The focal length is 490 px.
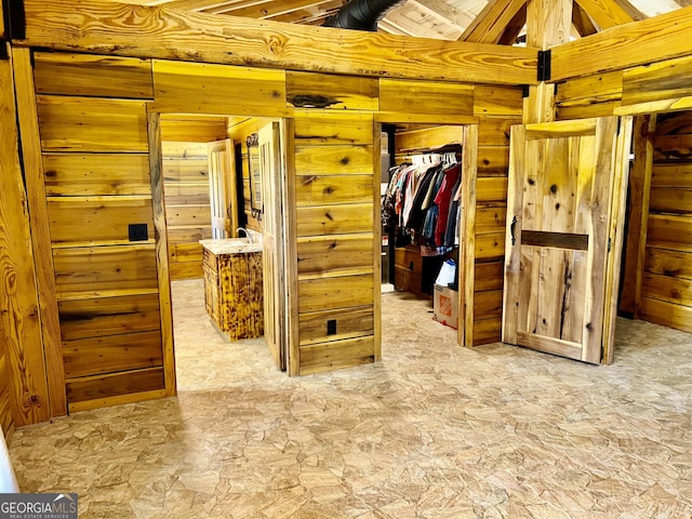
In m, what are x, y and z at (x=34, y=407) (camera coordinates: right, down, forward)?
(-1.87, 0.88, 2.94)

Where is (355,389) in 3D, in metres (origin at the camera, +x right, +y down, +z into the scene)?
(0.06, 0.90, 3.40)

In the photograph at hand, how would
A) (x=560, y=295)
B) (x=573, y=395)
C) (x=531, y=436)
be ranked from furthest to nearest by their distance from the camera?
(x=560, y=295), (x=573, y=395), (x=531, y=436)

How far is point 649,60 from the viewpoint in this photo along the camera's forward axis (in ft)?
10.9

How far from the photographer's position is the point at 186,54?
2984 millimetres

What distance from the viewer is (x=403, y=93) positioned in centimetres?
363

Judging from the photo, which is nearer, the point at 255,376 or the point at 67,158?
the point at 67,158

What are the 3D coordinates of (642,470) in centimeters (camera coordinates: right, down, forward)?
(147, 105, 243)

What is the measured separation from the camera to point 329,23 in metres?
5.03

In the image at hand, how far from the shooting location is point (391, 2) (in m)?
3.80

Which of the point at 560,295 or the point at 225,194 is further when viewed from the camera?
the point at 225,194

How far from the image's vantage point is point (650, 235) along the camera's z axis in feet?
16.0

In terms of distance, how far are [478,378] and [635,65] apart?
247cm

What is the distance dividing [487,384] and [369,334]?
94cm

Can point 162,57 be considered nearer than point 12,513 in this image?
No

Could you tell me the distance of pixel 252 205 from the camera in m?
5.51

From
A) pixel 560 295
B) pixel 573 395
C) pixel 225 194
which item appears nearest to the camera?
pixel 573 395

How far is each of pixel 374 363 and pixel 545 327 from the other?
56.8 inches

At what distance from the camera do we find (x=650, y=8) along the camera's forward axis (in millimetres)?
4535

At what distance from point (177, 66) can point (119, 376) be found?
1.99m

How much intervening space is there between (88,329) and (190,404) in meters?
0.79

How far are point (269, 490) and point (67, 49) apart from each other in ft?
8.53

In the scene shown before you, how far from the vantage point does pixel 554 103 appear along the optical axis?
4.02m
